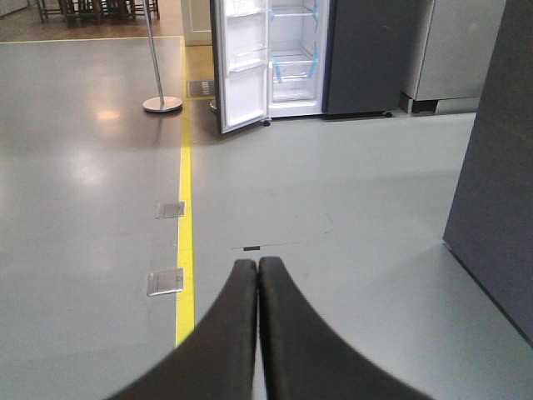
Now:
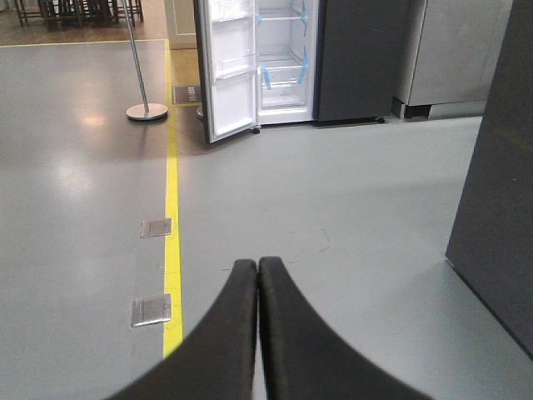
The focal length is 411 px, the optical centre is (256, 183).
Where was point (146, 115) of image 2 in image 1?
[161, 107]
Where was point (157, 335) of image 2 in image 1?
[171, 303]
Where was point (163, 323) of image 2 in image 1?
[176, 293]
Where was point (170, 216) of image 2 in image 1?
[183, 200]
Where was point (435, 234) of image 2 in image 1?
[435, 220]
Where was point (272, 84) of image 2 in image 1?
[283, 78]
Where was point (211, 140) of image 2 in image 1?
[223, 131]
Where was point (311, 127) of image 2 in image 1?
[319, 121]
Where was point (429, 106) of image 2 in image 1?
[436, 101]
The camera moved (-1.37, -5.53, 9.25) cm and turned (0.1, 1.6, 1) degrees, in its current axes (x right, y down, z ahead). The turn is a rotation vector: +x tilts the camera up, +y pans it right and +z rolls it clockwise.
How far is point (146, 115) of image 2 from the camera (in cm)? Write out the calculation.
In image 1: (161, 107)
Lens distortion: small
Corrected for the turn = (161, 107) rotated by (-0.1, -1.6, -1) degrees = (148, 109)
Shift in y = 109 - 115 = -6 px, too small to triangulate
Estimated depth: about 268.2 cm
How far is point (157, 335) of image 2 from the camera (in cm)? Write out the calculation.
In image 1: (171, 303)
Lens distortion: small
Corrected for the turn = (171, 303) rotated by (-0.1, -1.6, -1) degrees = (161, 306)
Shift in y = 306 - 335 = -29 px
Pixels from centre = 306 - 183 = 123 px
Depth = (focal length * move down - pixels from centre * move ahead) / shift = (411 * (-5.53) - 123 * 9.25) / (-29) = (-2272.83 - 1137.75) / (-29) = -3410.58 / (-29) = 117.6 cm
